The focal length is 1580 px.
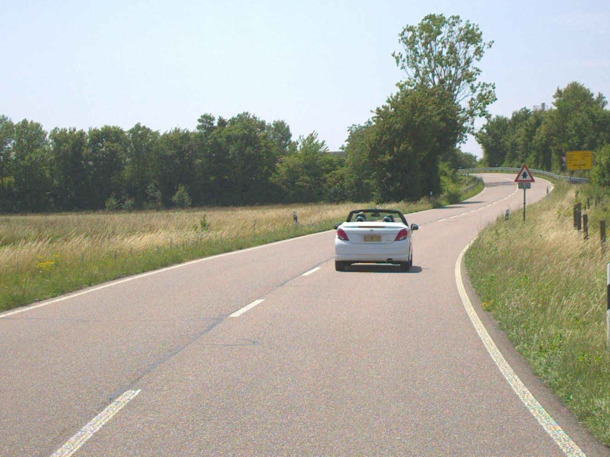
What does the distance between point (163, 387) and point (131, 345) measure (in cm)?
397

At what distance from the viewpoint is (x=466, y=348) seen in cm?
1691

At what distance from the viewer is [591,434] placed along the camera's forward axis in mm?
10857

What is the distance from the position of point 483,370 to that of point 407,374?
80 cm

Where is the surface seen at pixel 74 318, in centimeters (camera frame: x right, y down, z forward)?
(-308, 119, 2109)

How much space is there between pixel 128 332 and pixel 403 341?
10.8ft

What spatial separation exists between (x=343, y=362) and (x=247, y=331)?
3.33 meters

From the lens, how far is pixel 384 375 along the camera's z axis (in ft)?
46.9

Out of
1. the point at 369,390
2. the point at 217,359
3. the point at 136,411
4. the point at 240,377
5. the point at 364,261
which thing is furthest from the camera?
the point at 364,261

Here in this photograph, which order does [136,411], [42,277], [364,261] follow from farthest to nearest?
[364,261] → [42,277] → [136,411]

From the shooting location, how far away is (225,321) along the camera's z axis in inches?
794

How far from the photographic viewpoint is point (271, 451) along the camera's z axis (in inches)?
393

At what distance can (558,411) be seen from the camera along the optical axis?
12043mm

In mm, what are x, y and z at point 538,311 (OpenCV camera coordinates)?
(2696, 952, 18300)

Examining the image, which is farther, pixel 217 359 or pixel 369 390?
pixel 217 359

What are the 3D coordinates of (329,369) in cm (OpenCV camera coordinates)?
(22, 131, 1469)

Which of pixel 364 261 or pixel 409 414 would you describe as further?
pixel 364 261

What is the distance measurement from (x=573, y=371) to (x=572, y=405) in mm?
1240

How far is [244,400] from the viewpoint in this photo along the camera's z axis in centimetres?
1247

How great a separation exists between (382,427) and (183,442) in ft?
4.96

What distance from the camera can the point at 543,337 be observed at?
16443 millimetres

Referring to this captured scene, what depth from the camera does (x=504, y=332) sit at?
746 inches

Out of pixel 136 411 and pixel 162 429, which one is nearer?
pixel 162 429
